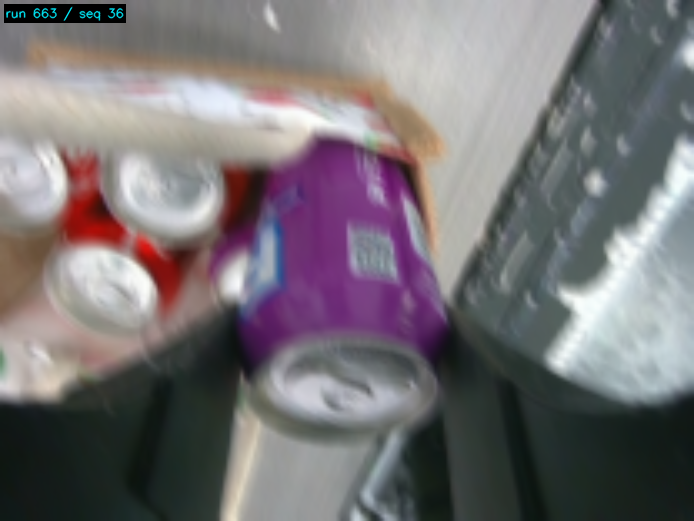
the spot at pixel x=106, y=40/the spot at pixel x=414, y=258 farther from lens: the spot at pixel x=106, y=40
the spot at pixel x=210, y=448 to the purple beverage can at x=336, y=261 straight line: 0.056 meters
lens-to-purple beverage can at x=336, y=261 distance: 0.111 meters
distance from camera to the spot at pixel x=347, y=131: 0.154 meters
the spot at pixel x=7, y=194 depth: 0.182 meters
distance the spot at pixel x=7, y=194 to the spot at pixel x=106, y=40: 0.130 meters
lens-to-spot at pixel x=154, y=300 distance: 0.212 meters
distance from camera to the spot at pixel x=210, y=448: 0.104 meters
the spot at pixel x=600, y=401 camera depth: 0.067 meters
